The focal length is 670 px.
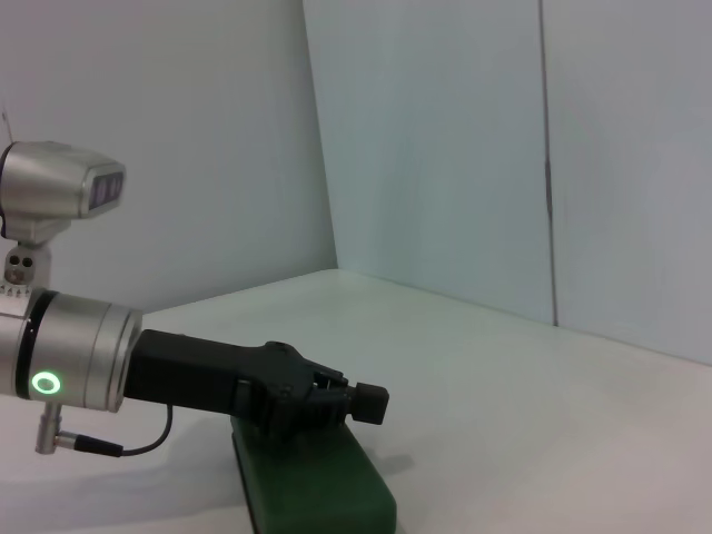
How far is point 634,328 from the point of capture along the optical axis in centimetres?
55.5

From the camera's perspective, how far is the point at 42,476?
466 millimetres

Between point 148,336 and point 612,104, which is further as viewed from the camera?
point 612,104

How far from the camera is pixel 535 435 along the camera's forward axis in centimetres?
44.5

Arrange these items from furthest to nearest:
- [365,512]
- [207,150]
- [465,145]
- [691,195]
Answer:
1. [207,150]
2. [465,145]
3. [691,195]
4. [365,512]

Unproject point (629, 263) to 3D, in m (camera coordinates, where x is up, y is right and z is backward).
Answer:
(0.005, 0.212, -0.543)

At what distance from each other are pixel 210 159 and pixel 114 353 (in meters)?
0.53

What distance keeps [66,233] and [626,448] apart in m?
0.61

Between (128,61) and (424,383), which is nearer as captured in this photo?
(424,383)

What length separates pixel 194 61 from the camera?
31.91 inches

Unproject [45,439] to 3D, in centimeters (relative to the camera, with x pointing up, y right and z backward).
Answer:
(-9.4, -17.5, -37.5)

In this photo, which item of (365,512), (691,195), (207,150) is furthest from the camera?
(207,150)

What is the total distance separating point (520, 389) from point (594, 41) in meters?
0.27

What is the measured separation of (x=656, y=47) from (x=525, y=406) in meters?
0.27

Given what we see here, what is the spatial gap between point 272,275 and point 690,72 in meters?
0.60

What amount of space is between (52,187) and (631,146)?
402mm

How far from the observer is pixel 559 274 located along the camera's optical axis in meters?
0.61

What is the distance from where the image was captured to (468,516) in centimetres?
37.1

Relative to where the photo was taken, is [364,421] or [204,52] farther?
[204,52]

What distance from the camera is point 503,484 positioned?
395 millimetres

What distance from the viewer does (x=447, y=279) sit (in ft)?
2.44

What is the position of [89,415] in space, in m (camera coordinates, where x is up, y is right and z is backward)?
(-0.119, -0.222, -0.553)

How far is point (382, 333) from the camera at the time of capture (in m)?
0.67
